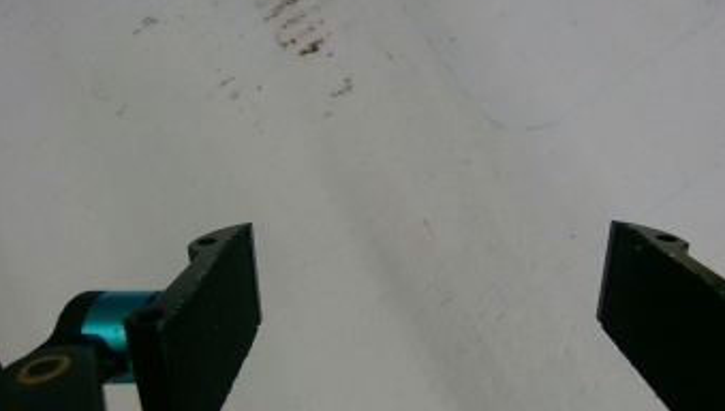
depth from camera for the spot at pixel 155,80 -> About 29 centimetres.
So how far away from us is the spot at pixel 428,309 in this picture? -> About 25 centimetres.
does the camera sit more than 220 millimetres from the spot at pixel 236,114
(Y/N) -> Y.
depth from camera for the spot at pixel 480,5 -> About 29 centimetres.
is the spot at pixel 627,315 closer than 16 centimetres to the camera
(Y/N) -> Y.
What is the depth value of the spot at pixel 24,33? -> About 30 centimetres.
